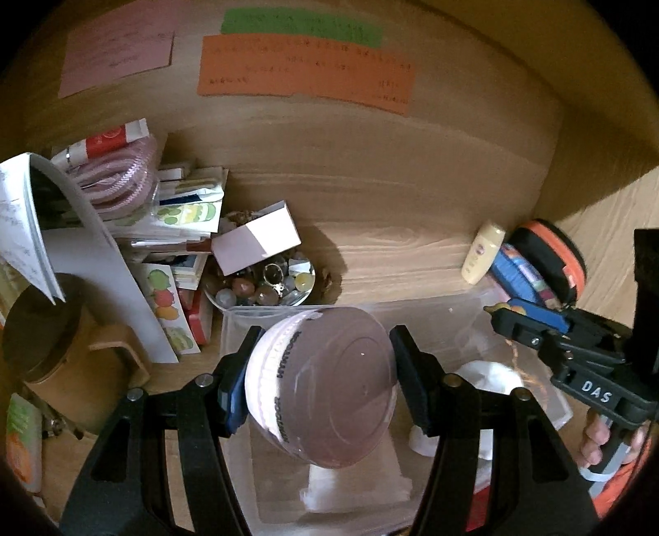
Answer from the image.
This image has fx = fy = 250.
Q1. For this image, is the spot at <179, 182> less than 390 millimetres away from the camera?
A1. yes

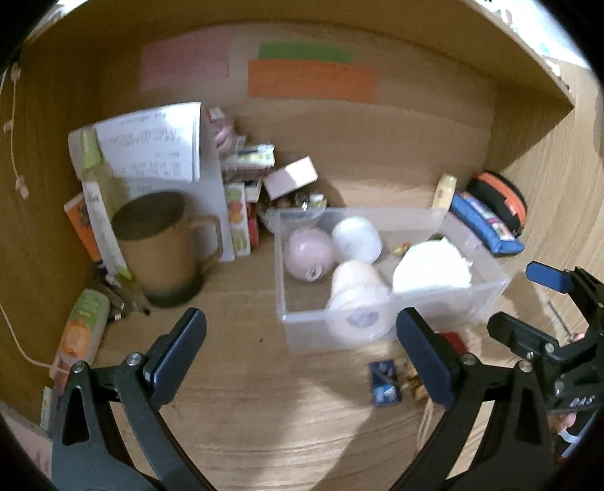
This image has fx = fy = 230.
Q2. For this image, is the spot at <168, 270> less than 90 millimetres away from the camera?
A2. no

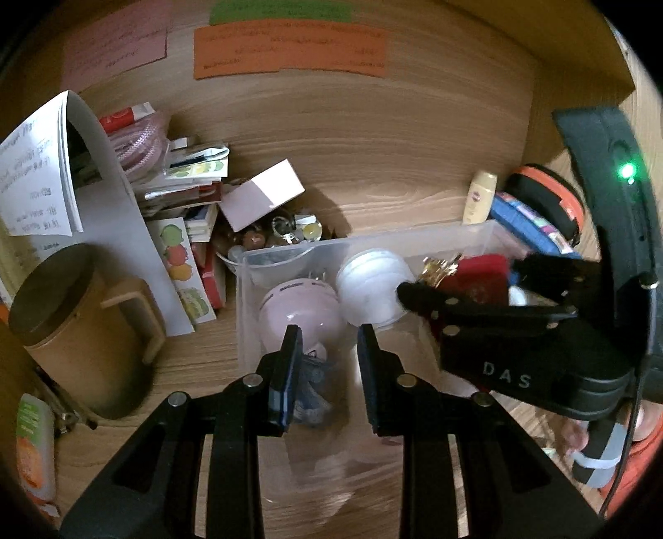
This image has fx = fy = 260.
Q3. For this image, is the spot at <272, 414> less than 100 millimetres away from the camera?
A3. yes

